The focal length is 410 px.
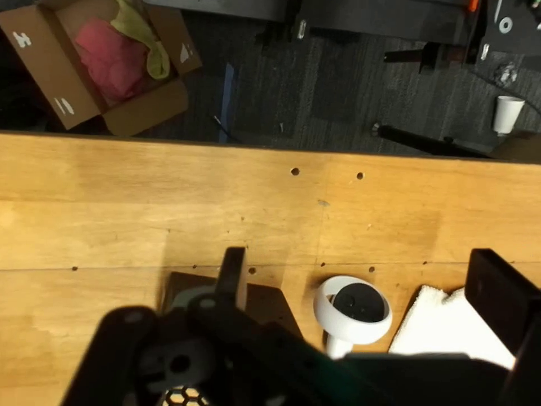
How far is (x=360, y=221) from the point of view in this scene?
0.51m

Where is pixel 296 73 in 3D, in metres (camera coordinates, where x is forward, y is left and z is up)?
(1.274, -0.081, 0.399)

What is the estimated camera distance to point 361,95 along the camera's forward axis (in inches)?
52.81

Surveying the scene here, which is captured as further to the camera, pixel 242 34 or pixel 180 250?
pixel 242 34

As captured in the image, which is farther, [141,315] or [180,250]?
[180,250]

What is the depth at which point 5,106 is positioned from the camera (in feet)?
3.40

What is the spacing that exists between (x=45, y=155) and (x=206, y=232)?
0.18 m

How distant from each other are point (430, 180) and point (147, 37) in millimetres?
901

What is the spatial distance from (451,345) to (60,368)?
1.723 feet

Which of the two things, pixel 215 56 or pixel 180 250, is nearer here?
pixel 180 250

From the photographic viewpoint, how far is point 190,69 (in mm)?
1113

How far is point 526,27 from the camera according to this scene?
1.772 ft

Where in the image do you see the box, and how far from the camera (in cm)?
(270, 310), 46.1 cm

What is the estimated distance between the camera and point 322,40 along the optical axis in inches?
49.40

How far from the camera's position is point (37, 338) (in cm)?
47.0

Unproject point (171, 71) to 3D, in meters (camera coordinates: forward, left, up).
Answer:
(1.162, 0.277, 0.367)

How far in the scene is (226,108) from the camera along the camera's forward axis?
1.27 metres

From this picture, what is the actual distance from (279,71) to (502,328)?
121.1 cm
